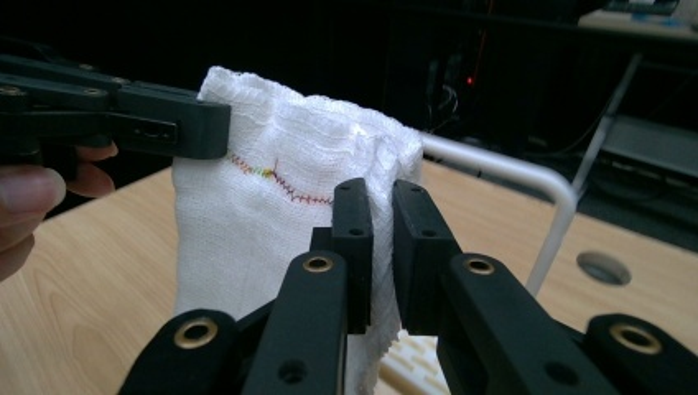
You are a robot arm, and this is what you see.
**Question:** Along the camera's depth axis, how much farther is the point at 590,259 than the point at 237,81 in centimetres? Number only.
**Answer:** 23.4

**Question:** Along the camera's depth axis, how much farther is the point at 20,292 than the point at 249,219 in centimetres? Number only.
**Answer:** 21.2

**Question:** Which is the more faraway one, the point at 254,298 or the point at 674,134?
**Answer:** point at 674,134

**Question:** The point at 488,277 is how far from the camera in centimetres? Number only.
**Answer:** 6.7

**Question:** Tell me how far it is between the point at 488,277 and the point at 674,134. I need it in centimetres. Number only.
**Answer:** 165.9

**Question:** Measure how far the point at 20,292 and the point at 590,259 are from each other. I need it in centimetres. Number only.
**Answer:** 58.4

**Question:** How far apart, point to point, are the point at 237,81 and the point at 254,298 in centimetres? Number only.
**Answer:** 9.0

